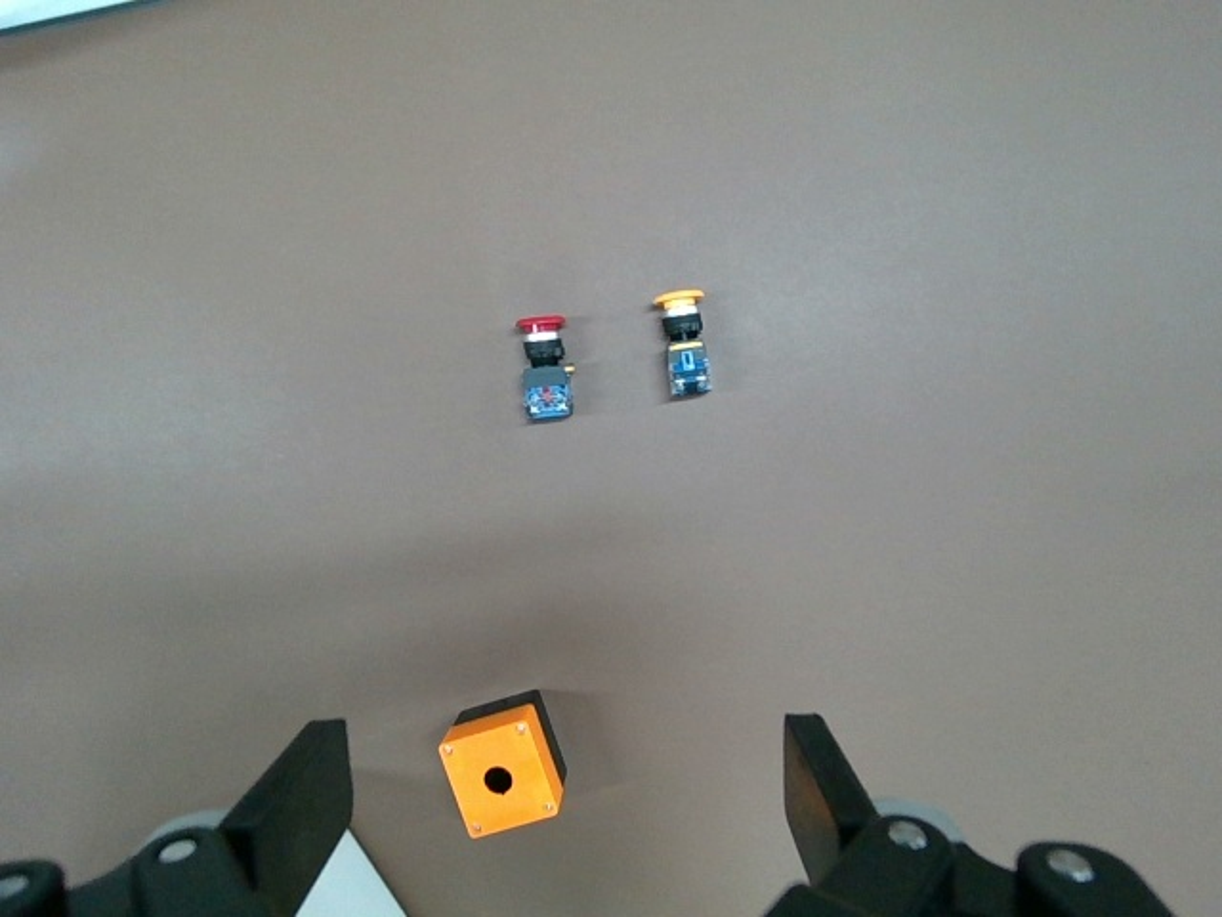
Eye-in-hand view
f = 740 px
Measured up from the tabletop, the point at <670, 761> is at 0 millimeters.
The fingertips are 433 millimeters off the tabletop.
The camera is 590 millimeters above the tabletop.
